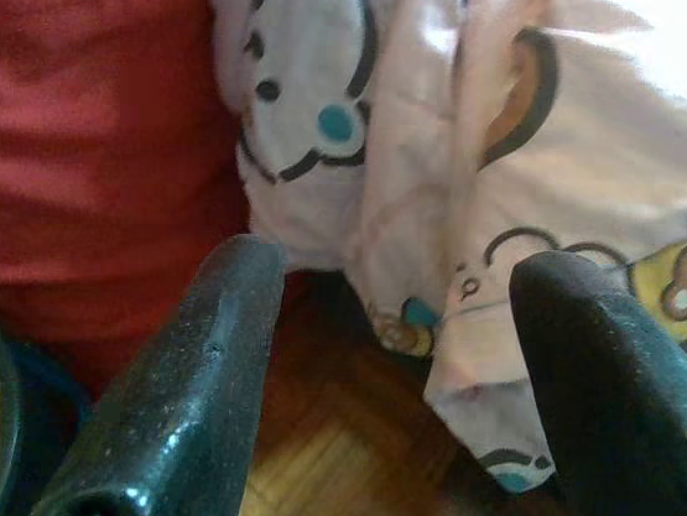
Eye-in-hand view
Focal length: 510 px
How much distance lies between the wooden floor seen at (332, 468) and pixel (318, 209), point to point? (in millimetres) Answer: 334 mm
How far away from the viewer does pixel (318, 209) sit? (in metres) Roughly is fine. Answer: 0.40 m
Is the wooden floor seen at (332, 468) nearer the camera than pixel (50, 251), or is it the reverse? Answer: Pixel (50, 251)
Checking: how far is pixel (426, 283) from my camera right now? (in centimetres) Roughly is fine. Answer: 36 cm
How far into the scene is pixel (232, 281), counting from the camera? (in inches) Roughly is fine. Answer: 3 in
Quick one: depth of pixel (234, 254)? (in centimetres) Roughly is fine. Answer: 9 cm
